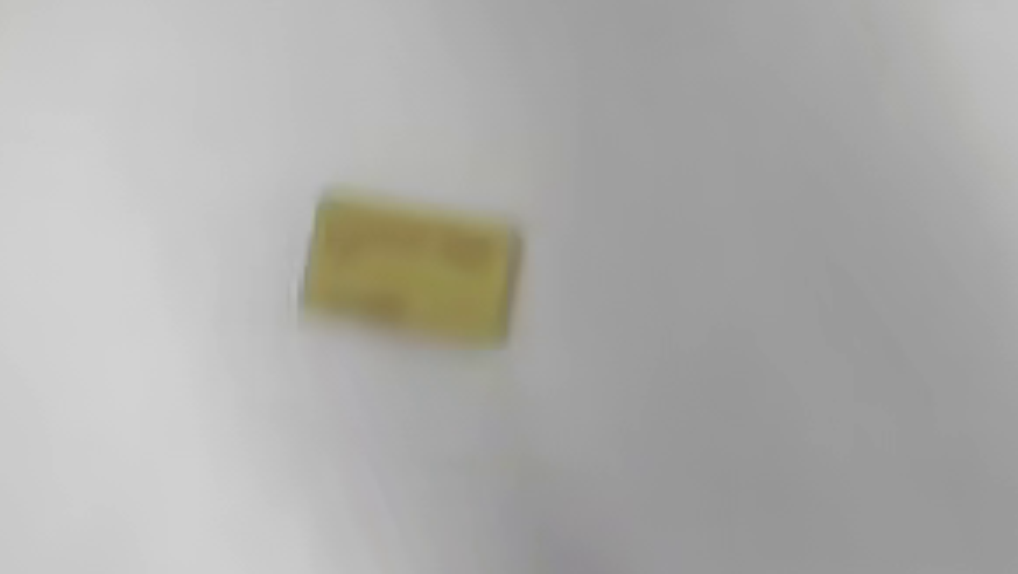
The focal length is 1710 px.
Wider than 40 mm? I mean the erasers located at (411, 264).
No
Please, the length of the erasers located at (411, 264) (millimetres)? Digits only.
33
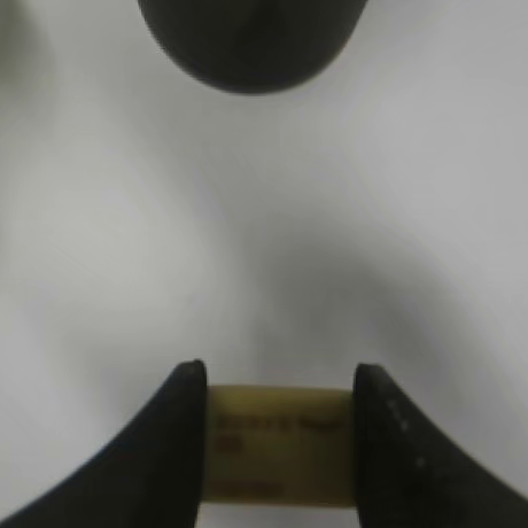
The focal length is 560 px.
Wider than 10 mm? I mean the small tan rectangular eraser located at (280, 445).
Yes
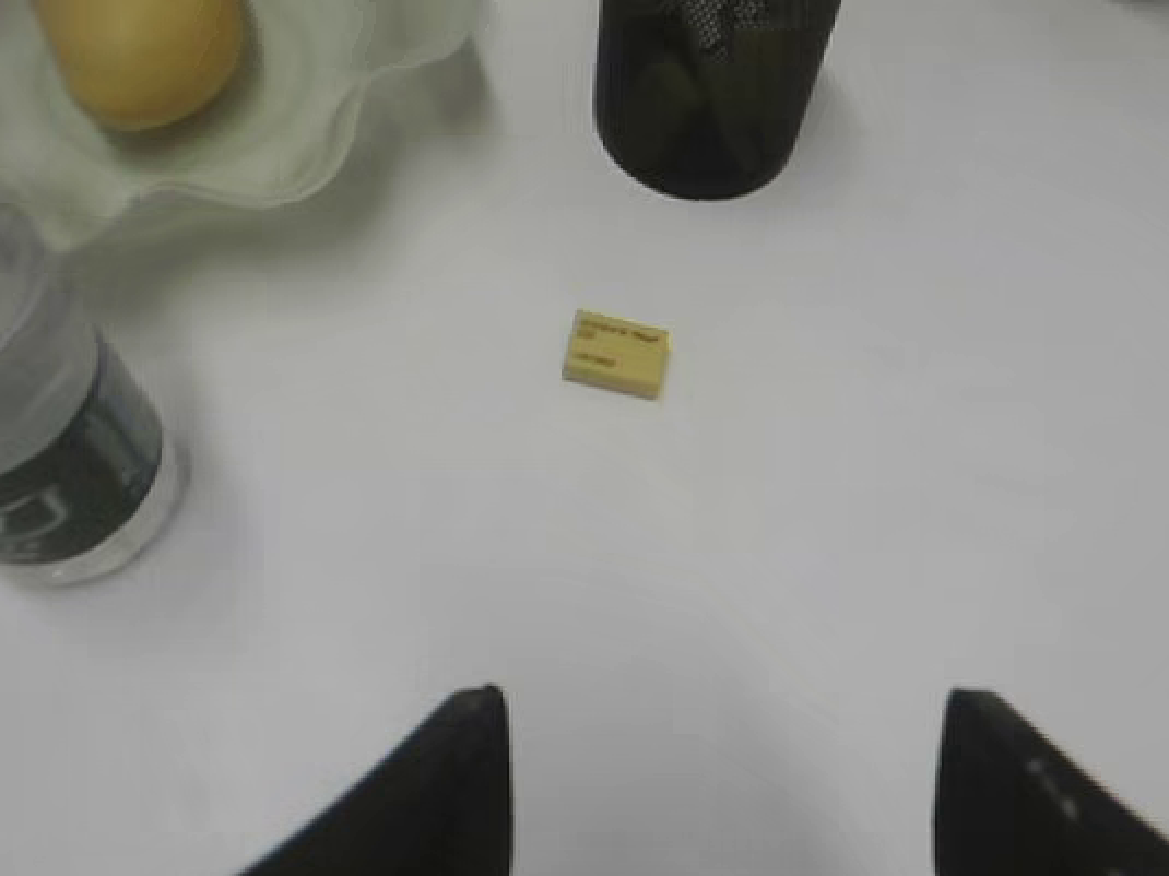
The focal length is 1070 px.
Wider than 20 mm? I mean the eraser located at (617, 354).
Yes
